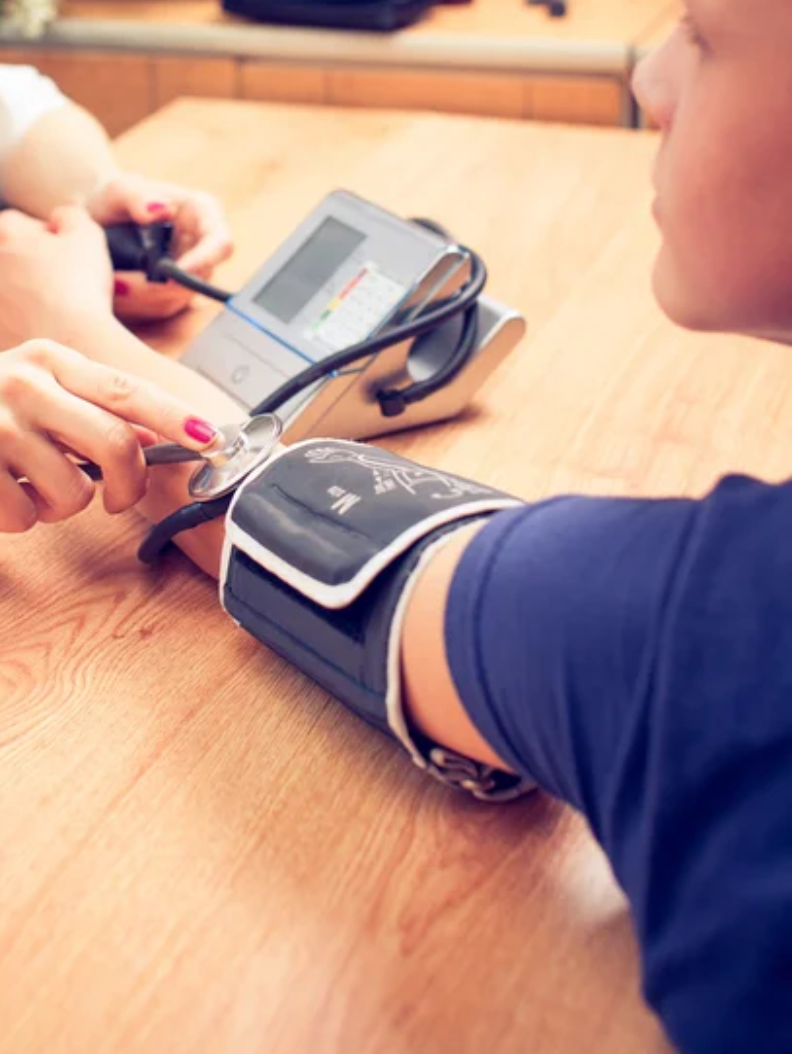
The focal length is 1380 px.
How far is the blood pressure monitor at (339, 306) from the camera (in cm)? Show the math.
Edge pixels: (456, 245), (287, 440)
True span ≈ 17.4 cm
Apparent span = √((456 - 287)² + (440 - 245)²) = 258 px
Distance from the camera = focal length · true span / apparent span = 1380 · 17.4 / 258 = 93.1 cm
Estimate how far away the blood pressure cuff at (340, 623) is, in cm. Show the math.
Edge pixels: (274, 453), (528, 790)
True span ≈ 20.3 cm
Apparent span = √((528 - 274)² + (790 - 453)²) = 422 px
Distance from the camera = focal length · true span / apparent span = 1380 · 20.3 / 422 = 66.4 cm
